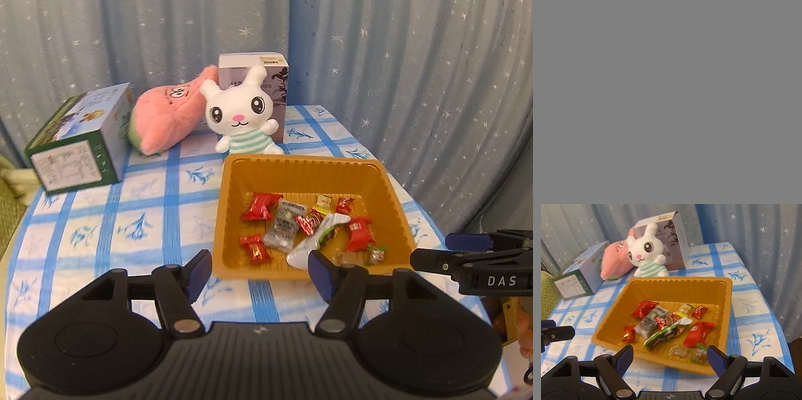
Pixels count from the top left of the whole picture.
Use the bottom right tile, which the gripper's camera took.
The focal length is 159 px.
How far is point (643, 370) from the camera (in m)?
0.309
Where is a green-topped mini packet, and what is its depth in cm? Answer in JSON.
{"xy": [700, 353], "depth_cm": 27.7}
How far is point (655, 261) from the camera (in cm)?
43.3
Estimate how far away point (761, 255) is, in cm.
58.0
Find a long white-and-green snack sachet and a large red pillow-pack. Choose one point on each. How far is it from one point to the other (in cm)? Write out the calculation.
Long white-and-green snack sachet: at (668, 330), depth ≈ 32.5 cm
Large red pillow-pack: at (698, 333), depth ≈ 30.2 cm
Offset in the image plane ≈ 5.7 cm
Depth offset = 32.5 - 30.2 = 2.3 cm
Straight-line distance = √(offset in the image plane² + depth offset²) = √(5.7² + 2.3²) = 6.1 cm
